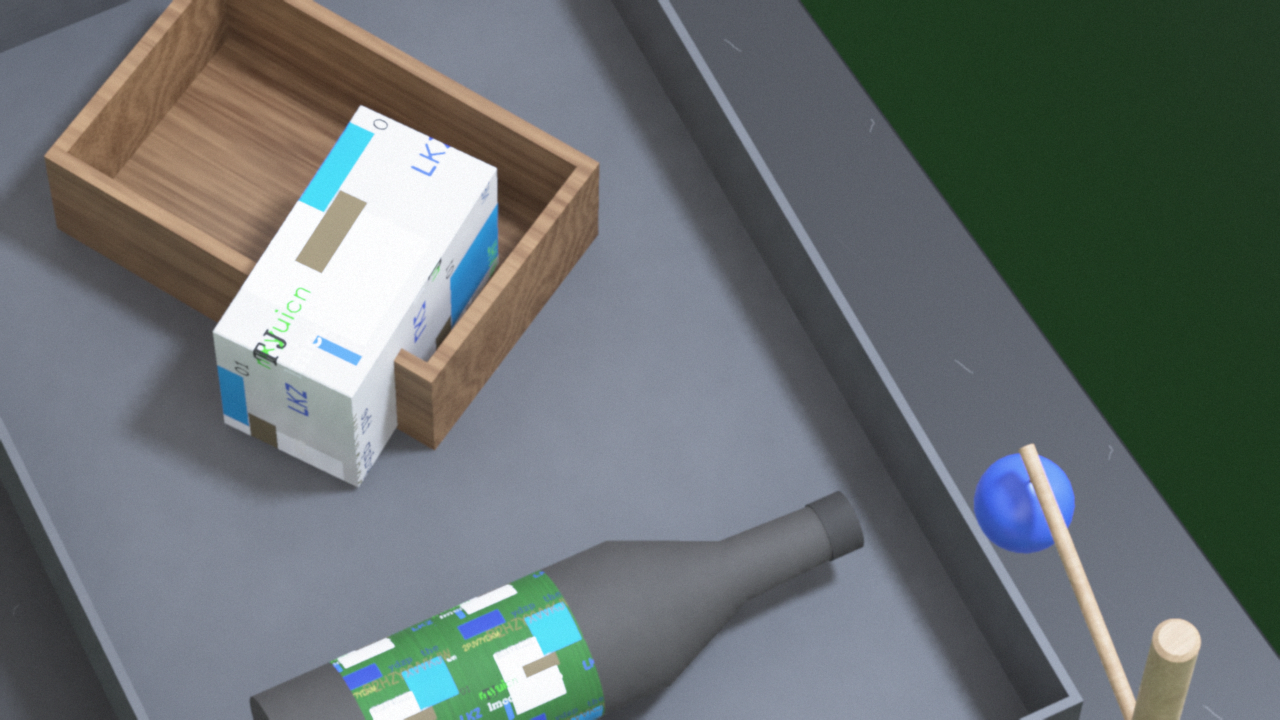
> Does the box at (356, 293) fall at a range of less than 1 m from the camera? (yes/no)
no
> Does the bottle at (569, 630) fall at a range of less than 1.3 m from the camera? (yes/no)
no
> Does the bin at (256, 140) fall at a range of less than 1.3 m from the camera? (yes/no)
no
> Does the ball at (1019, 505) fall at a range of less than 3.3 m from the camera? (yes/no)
yes
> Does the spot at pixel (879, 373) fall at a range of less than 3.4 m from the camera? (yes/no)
yes
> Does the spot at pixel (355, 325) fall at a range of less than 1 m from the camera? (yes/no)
no
